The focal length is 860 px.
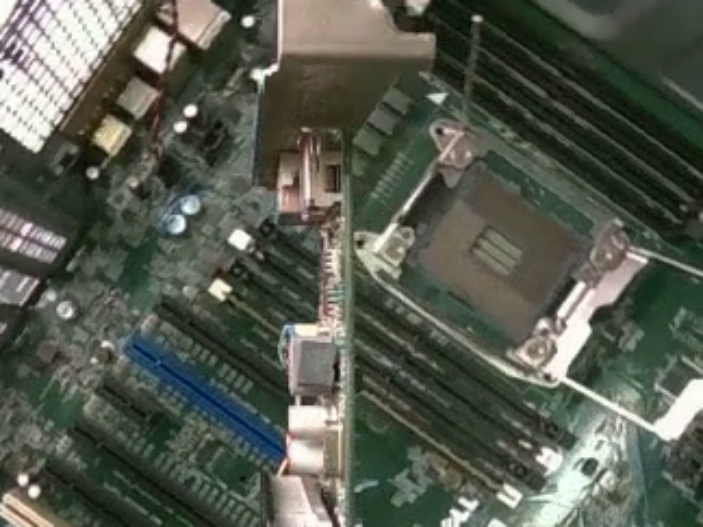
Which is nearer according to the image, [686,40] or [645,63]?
[686,40]

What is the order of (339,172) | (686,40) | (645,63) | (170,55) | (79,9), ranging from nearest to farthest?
(339,172) < (79,9) < (170,55) < (686,40) < (645,63)

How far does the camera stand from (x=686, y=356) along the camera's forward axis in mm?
361

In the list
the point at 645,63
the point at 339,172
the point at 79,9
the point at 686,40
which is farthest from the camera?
the point at 645,63

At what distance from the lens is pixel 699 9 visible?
1.029 ft

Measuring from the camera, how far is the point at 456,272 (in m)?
0.353

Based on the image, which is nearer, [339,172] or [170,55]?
[339,172]

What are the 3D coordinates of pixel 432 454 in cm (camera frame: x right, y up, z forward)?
(3.3, -7.8, 34.8)

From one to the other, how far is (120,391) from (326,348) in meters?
0.206

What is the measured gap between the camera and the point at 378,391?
1.138 feet

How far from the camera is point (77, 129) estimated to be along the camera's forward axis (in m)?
0.324

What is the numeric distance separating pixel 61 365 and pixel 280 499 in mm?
216

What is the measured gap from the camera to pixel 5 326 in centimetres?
32.6

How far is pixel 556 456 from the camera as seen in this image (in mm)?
337

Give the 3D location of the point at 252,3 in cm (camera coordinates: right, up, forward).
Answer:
(-4.1, 10.6, 35.8)

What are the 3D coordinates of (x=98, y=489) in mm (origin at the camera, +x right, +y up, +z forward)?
(-103, -92, 334)

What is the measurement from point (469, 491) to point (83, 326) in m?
0.172

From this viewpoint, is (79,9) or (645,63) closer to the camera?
(79,9)

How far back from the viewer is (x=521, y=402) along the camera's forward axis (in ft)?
1.148

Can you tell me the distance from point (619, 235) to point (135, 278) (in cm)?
19.7

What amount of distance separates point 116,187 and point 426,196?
0.415 feet

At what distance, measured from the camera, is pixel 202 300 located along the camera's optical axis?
346 millimetres

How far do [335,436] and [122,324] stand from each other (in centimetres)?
21.4
